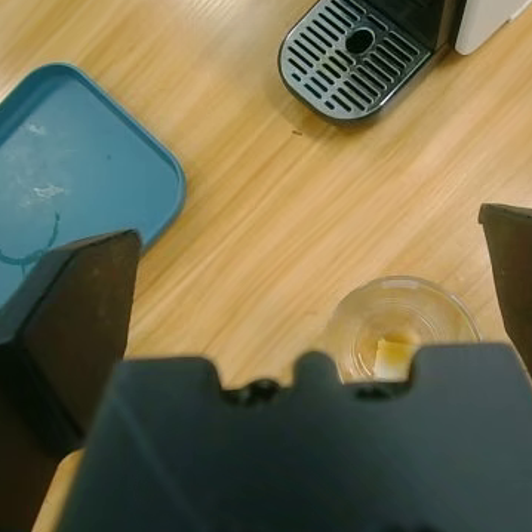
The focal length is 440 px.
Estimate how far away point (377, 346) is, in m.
0.28
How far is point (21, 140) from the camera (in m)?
0.34
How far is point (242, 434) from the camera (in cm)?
4.9
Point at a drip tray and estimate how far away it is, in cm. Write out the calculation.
Pixel: (347, 58)
Endpoints: (311, 107), (381, 17)
Span in pixels = √((381 − 311)² + (107 − 17)²) = 114 px
True span ≈ 7.4 cm
Distance from the camera = focal length × true span / span in pixels = 440 × 7.4 / 114 = 28.6 cm
